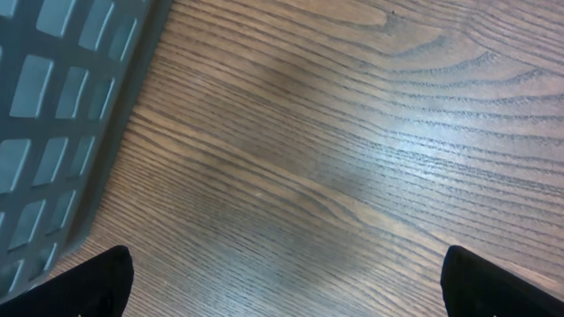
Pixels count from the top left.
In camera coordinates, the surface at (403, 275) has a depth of 20.2 centimetres.
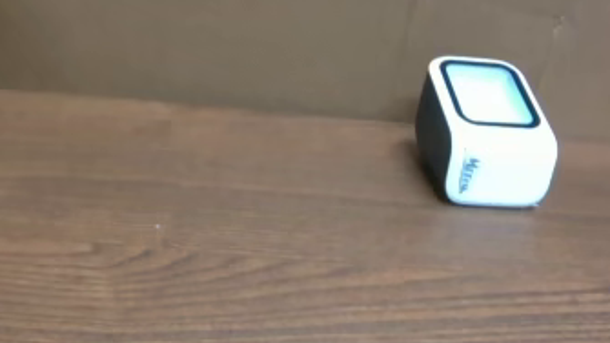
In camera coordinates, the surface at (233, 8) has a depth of 58.6 centimetres.
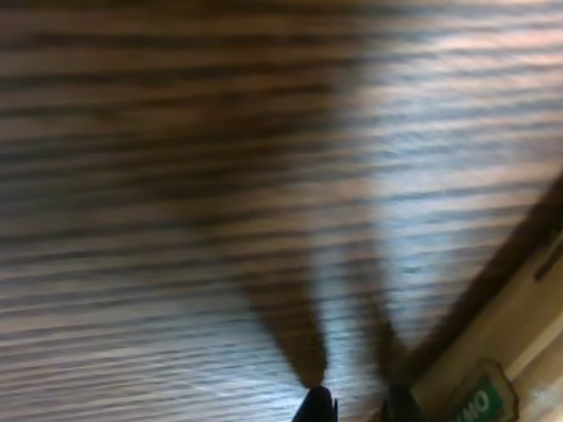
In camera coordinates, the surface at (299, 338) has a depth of 8.6 centimetres.
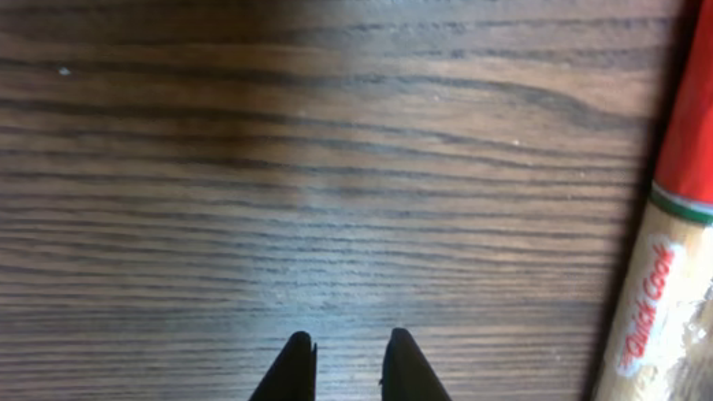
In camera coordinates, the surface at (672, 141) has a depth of 11.8 centimetres.
